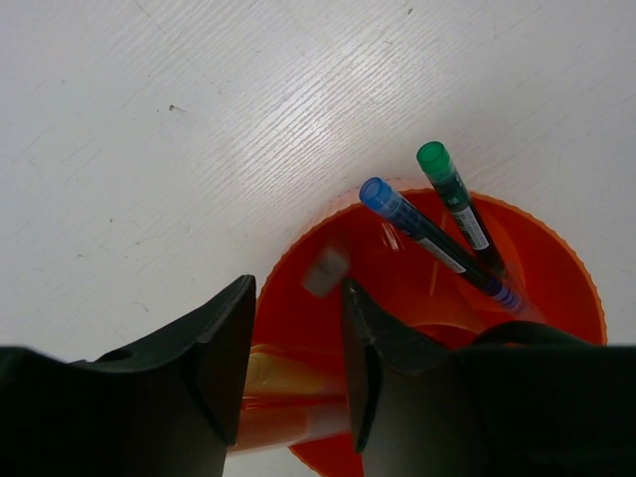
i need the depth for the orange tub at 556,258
Looks like 0.153 m.
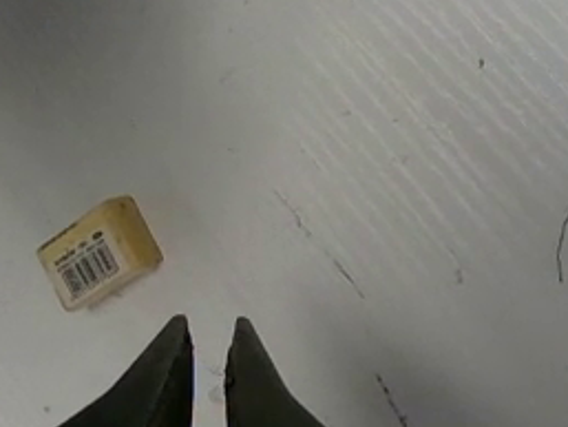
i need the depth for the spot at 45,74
Looks like 0.264 m.
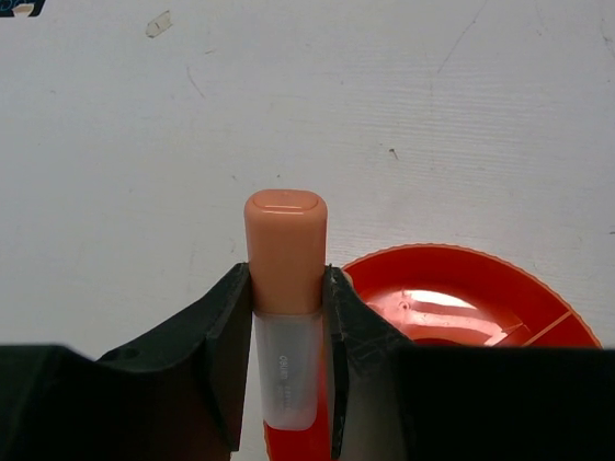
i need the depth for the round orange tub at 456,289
Looks like 0.229 m.
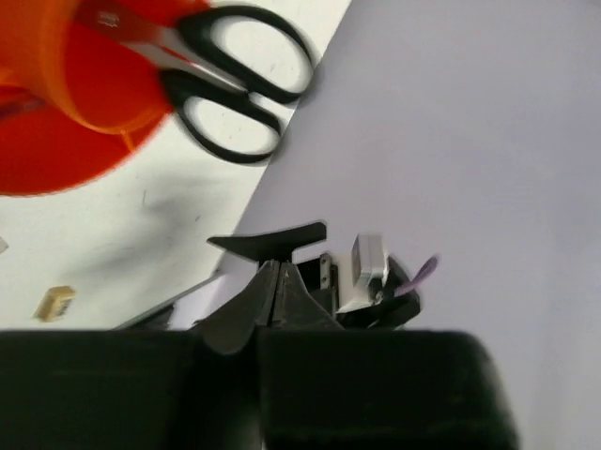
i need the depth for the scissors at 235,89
Looks like 0.171 m.
